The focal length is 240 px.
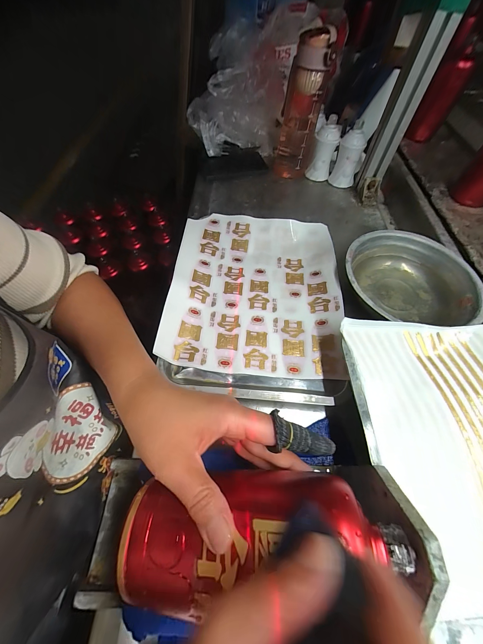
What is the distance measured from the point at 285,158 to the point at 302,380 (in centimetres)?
57.5

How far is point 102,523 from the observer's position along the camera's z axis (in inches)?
9.01

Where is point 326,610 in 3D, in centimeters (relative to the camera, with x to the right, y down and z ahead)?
(3.5, 12.0, 10.0)

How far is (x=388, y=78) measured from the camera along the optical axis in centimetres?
58.8

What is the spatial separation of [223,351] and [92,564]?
24.0cm

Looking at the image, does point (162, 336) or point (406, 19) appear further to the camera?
point (406, 19)

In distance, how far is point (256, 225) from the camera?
46.6 cm

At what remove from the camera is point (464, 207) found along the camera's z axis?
51.6 centimetres

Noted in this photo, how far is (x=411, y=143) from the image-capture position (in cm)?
66.3

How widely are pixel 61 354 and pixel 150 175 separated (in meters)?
1.494

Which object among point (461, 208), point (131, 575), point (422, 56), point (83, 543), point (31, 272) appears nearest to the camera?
point (131, 575)

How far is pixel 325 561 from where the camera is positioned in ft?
0.365

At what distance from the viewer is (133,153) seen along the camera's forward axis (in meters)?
1.333

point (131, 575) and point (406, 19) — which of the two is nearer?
point (131, 575)

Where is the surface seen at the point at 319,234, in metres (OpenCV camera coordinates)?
(0.150, -0.168, 0.464)

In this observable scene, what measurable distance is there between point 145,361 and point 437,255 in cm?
49.1

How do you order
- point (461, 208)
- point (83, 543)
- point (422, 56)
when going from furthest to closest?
1. point (461, 208)
2. point (422, 56)
3. point (83, 543)

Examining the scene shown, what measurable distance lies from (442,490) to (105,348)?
353 millimetres

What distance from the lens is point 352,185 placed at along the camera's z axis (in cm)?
58.4

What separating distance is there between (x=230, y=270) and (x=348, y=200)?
1.171 feet

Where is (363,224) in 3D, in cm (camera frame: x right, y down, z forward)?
(26.2, -21.0, 52.0)

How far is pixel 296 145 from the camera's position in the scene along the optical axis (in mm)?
575

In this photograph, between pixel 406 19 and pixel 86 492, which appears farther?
pixel 406 19
